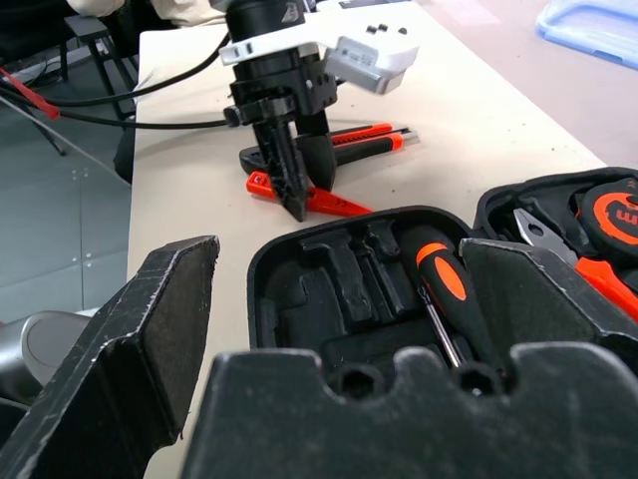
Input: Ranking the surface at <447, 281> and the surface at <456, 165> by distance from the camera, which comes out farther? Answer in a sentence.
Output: Out of the surface at <447, 281> and the surface at <456, 165>, the one further from the camera is the surface at <456, 165>.
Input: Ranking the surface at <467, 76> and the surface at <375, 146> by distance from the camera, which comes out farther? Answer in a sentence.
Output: Out of the surface at <467, 76> and the surface at <375, 146>, the one further from the camera is the surface at <467, 76>.
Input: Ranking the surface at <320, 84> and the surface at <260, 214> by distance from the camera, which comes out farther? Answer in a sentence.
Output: Out of the surface at <320, 84> and the surface at <260, 214>, the one further from the camera is the surface at <260, 214>.
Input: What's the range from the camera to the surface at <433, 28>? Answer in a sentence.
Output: In camera coordinates, the surface at <433, 28> has a depth of 56.7 cm.
